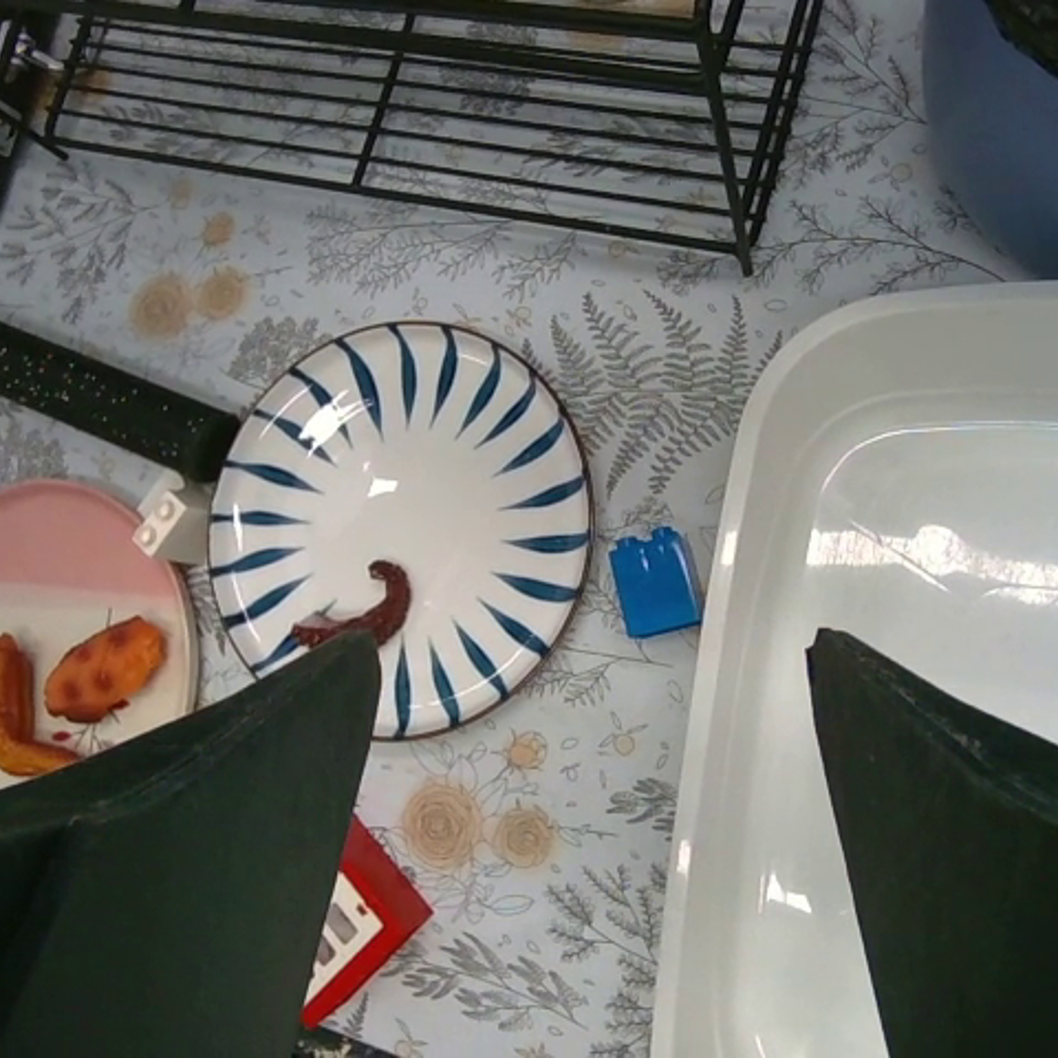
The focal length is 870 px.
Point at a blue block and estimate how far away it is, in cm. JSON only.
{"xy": [655, 578], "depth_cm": 36.5}
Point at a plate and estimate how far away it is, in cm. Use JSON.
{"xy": [411, 446], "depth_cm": 43.0}
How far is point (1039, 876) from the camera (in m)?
0.072
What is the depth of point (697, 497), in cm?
39.7
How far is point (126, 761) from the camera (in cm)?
8.8
